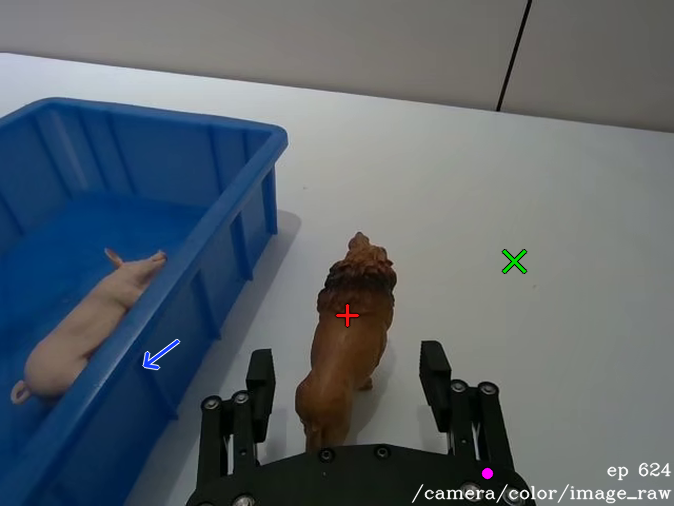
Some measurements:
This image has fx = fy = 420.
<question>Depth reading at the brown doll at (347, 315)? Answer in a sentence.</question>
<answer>The distance between the lens and the brown doll at (347, 315) is 0.171 m.</answer>
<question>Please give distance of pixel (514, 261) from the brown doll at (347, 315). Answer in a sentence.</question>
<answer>Pixel (514, 261) and the brown doll at (347, 315) sit about 0.167 m from each other.</answer>
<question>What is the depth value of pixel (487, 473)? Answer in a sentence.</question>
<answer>From the lens, pixel (487, 473) is about 0.104 m away.</answer>
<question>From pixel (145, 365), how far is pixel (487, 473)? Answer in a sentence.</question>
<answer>The distance from pixel (145, 365) to pixel (487, 473) is 0.121 m.</answer>
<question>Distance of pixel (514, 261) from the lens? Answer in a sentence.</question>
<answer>The z-distance from the camera to pixel (514, 261) is 0.286 m.</answer>
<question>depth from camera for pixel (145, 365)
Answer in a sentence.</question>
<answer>Seen from the camera, pixel (145, 365) lies at a depth of 0.154 m.</answer>
